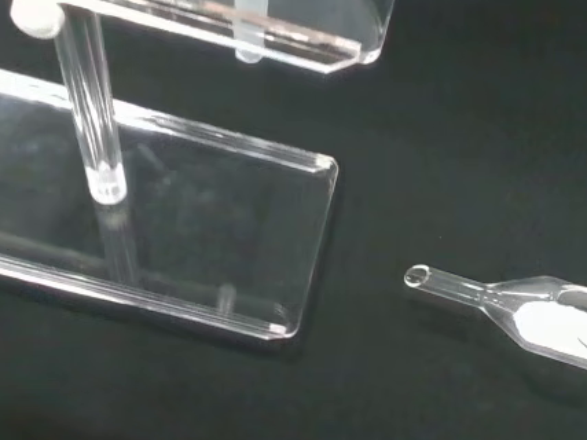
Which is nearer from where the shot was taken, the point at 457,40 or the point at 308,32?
the point at 308,32

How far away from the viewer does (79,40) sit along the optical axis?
11.33 inches

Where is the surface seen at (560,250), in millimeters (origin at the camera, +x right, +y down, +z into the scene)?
(129, 15, 403)

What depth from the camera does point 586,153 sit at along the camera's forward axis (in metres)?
0.43

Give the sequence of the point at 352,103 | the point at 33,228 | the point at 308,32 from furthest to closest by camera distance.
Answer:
the point at 352,103, the point at 33,228, the point at 308,32

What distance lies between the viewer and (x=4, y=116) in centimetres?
40.2

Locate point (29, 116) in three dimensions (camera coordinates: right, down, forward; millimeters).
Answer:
(-123, -48, 403)

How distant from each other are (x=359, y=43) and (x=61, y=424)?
21.0 cm

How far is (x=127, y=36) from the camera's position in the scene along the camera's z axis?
0.43 metres

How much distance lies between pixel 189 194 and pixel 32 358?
10.0cm

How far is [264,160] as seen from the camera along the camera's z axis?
40.7cm

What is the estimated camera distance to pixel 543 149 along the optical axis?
42.9cm

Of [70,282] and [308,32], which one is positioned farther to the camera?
[70,282]

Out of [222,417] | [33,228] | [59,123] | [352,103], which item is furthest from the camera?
[352,103]

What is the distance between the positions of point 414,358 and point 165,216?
0.426 feet

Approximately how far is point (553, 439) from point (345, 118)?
18.3cm

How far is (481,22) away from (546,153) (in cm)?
8.6

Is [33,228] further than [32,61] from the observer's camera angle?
No

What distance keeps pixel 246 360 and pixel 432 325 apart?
0.283 feet

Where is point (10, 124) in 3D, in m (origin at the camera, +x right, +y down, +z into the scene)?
(-0.131, -0.044, 0.400)

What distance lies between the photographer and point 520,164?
42.4cm

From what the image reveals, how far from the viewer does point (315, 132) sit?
0.42 m

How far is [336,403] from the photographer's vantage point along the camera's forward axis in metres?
0.36
